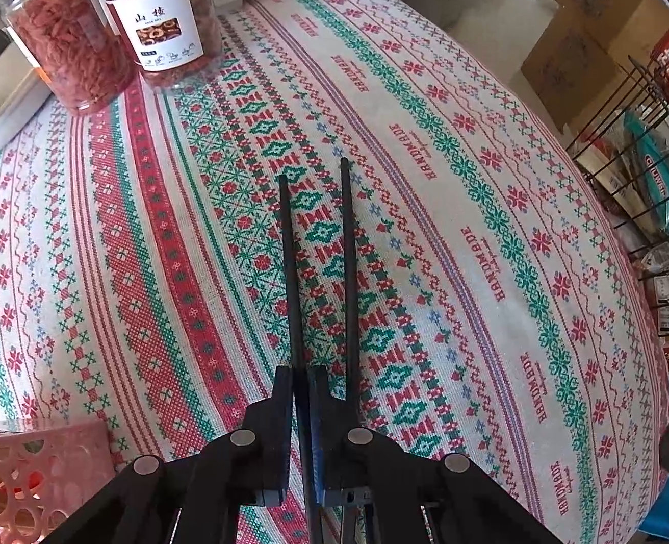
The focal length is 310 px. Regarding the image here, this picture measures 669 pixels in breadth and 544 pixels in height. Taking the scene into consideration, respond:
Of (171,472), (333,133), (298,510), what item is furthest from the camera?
(333,133)

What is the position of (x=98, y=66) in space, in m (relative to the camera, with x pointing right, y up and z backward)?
(-0.139, 0.133, -0.120)

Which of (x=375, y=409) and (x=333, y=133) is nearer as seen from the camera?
(x=375, y=409)

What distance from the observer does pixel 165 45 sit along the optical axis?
0.366 feet

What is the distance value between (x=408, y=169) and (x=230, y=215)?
3.47 inches

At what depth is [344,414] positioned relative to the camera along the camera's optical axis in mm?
89

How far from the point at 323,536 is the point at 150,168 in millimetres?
193

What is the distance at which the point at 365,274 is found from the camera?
0.425 feet

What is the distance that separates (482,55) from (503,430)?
26.5cm

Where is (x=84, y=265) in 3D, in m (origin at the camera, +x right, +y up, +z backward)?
(-0.121, 0.006, -0.117)

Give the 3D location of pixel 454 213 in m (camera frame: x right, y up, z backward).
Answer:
(0.058, 0.029, -0.143)

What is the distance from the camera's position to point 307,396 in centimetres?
11.2

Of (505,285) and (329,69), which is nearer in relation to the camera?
(505,285)

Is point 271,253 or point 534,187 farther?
point 534,187

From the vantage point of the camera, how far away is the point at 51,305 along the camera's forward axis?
4.29 inches

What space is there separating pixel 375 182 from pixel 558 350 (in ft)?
0.415

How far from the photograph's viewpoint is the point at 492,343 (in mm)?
127

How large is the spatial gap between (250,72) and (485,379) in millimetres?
208

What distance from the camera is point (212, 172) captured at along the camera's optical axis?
13.7 centimetres

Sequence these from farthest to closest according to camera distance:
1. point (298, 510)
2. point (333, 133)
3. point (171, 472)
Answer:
point (333, 133) → point (298, 510) → point (171, 472)

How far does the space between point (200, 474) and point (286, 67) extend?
20.3 cm

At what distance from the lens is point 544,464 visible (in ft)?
0.363

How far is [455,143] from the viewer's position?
0.512 ft
